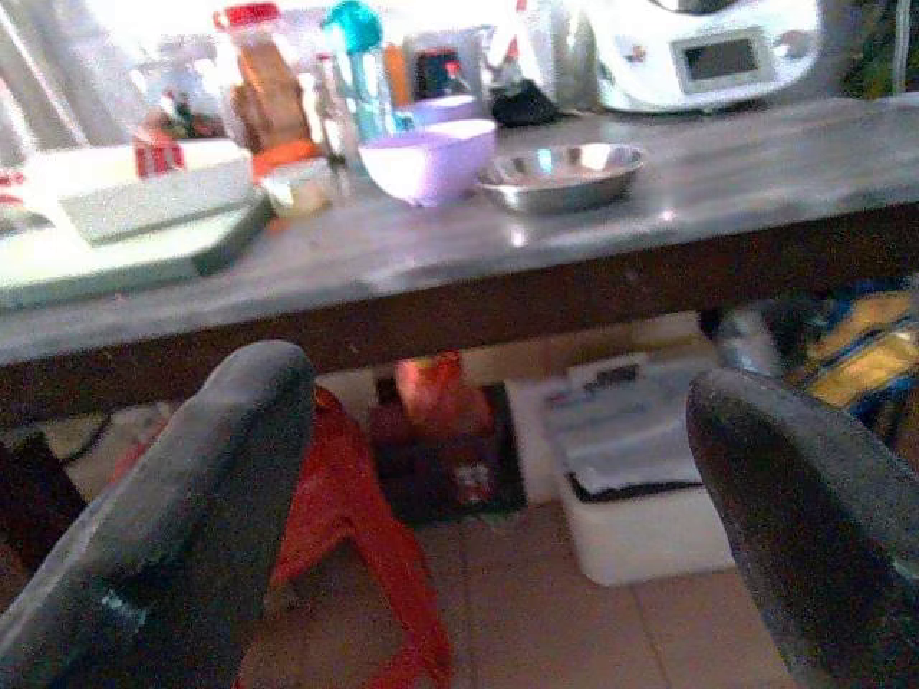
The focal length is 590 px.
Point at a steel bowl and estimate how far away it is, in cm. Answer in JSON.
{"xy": [600, 178], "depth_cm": 45.9}
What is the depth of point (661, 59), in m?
0.756
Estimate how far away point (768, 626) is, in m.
0.079
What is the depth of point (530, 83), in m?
0.900
